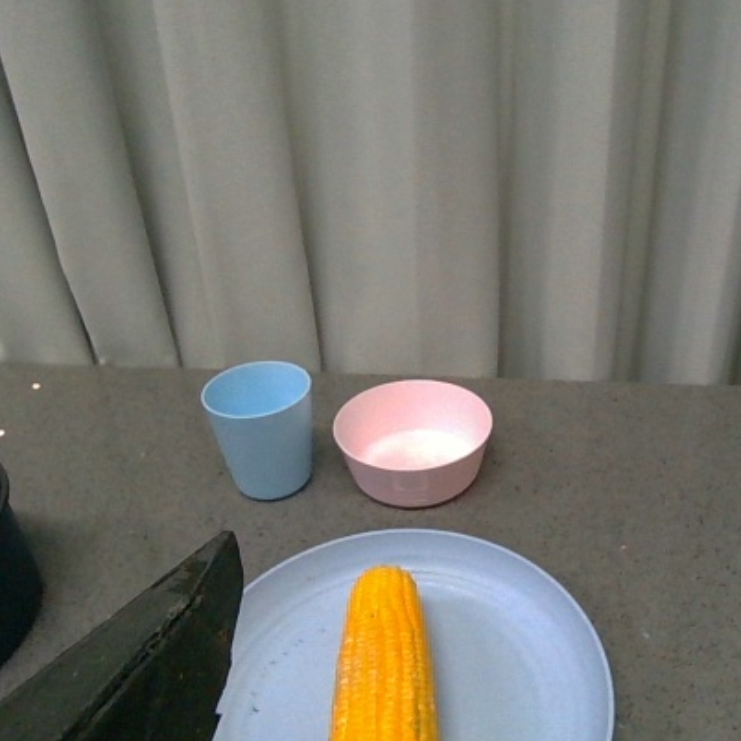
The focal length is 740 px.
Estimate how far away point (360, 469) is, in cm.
52.2
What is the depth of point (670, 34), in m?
0.581
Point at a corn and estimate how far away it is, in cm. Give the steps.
Pixel: (384, 734)
Edges: (336, 692), (434, 692)
Size in the image = 434 - 336 = 98 px
Real size: about 4.7 cm
Depth = focal length * real size / size in the image = 740 * 4.7 / 98 = 35.5 cm
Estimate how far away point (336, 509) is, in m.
0.541
